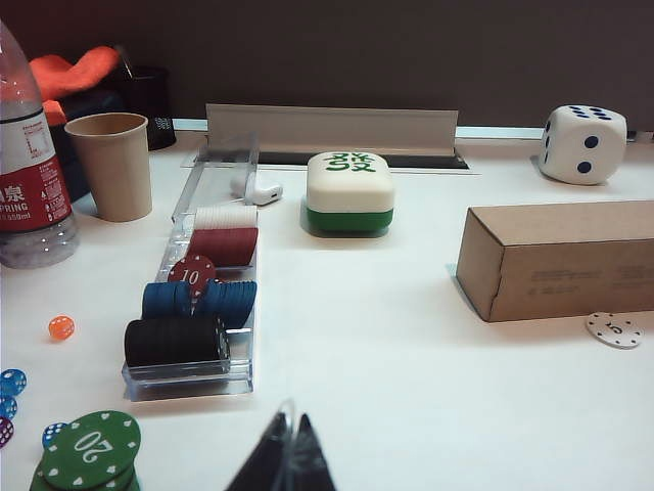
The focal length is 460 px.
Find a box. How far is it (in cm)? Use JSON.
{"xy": [558, 261], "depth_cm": 33.7}
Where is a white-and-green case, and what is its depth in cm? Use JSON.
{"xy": [349, 190], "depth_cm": 43.6}
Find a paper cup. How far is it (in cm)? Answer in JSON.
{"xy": [110, 166], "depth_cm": 44.6}
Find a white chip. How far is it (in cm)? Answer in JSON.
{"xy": [613, 328], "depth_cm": 35.2}
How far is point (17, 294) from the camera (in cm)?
37.4
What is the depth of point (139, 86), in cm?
62.3
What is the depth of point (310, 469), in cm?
7.9
